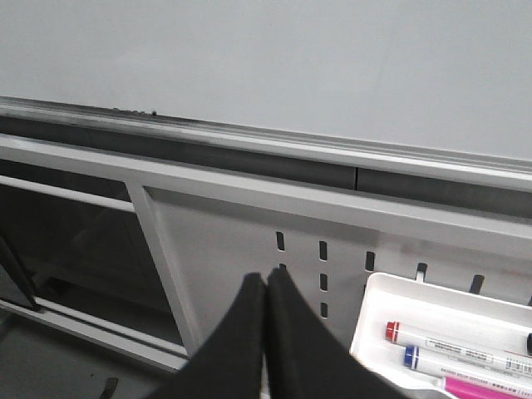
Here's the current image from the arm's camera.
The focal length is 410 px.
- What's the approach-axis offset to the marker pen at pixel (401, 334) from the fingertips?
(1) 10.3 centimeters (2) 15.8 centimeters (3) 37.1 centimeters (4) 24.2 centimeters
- (2)
